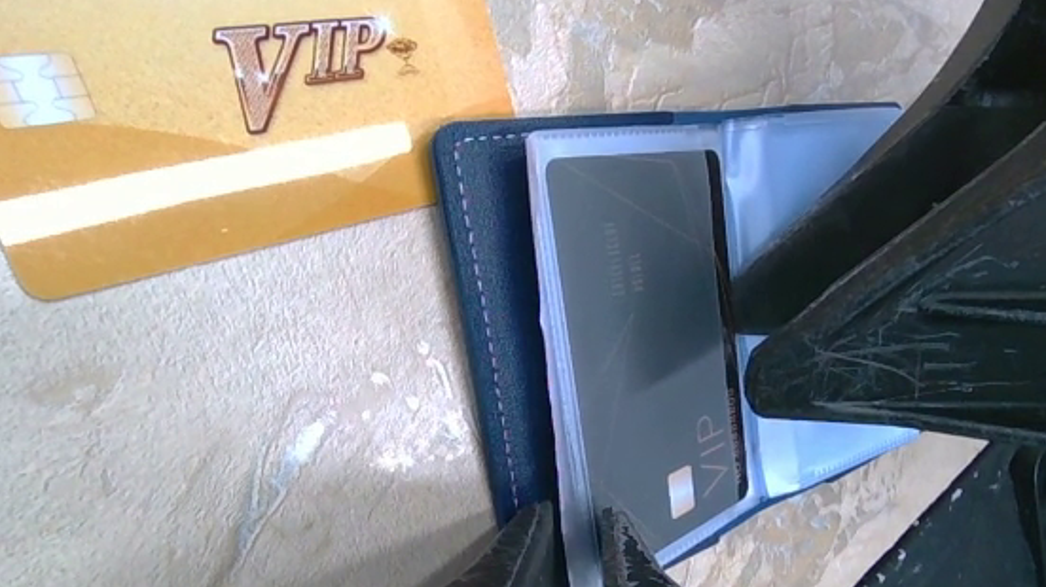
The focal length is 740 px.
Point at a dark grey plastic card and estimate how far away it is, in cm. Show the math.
Pixel: (637, 218)
Opposite edges: (631, 155), (666, 544)
Span in the image = √((666 − 631)² + (544 − 155)²) = 391 px
Actual span ≈ 8.5 cm
Distance = focal length × actual span / span in the image = 740 × 8.5 / 391 = 16.1 cm
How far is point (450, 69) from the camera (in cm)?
13.4
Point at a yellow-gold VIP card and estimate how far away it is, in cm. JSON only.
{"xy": [209, 103], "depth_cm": 10.9}
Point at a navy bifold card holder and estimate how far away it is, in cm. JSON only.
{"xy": [482, 169], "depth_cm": 13.5}
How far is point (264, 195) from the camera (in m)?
0.115
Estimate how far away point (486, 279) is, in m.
0.138
